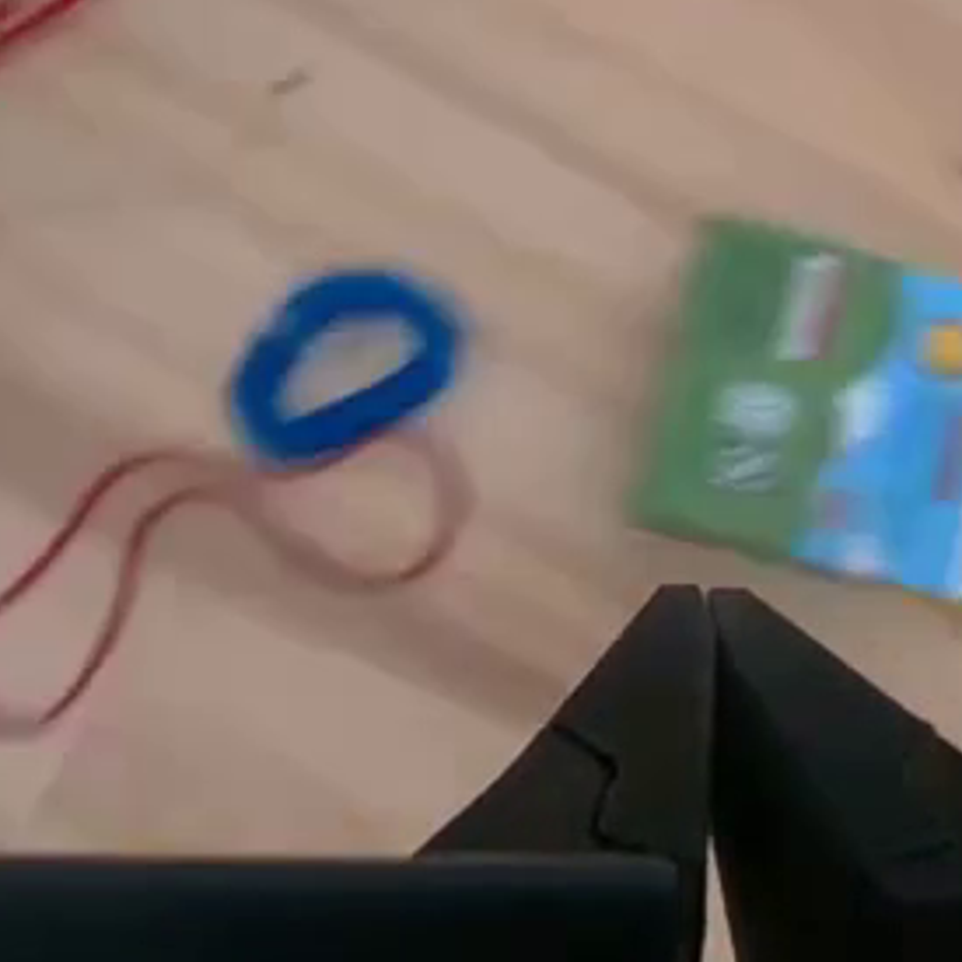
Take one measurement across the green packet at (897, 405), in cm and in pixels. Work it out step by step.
Actual span ≈ 7.2 cm
Endpoints: (850, 575), (933, 275)
Span in the image = √((933 − 850)² + (575 − 275)²) = 311 px
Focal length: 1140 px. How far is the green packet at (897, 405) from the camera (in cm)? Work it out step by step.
Distance = focal length × actual span / span in the image = 1140 × 7.2 / 311 = 26.4 cm
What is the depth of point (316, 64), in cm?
29.3
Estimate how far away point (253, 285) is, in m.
0.29
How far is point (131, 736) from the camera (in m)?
0.28
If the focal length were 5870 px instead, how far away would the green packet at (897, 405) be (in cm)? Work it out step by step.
Distance = focal length × actual span / span in the image = 5870 × 7.2 / 311 = 135.9 cm
